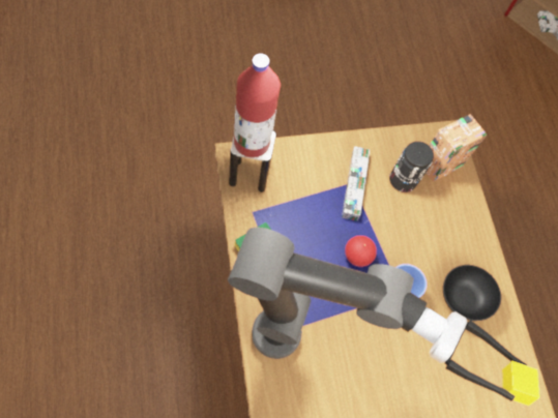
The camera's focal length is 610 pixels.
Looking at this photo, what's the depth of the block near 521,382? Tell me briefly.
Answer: The depth at the block near 521,382 is 113 cm.
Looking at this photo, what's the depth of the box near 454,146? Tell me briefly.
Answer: The depth at the box near 454,146 is 151 cm.
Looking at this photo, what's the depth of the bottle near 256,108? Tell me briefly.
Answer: The depth at the bottle near 256,108 is 125 cm.
